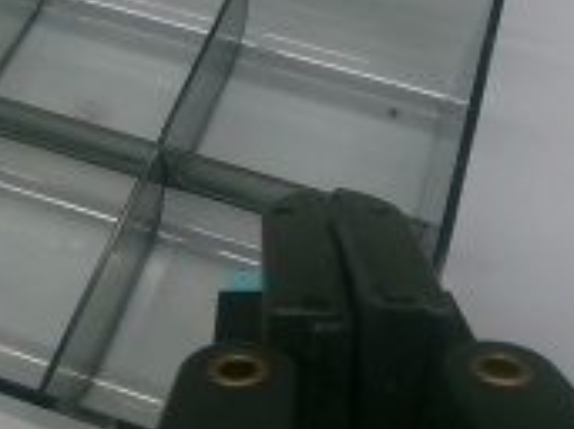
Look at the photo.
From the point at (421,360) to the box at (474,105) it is 7.9 cm.
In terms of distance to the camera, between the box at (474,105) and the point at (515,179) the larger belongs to the point at (515,179).
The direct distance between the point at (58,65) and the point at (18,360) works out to 8.2 cm.
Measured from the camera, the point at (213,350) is 7.5 cm away.
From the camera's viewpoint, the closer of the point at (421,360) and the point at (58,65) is the point at (421,360).
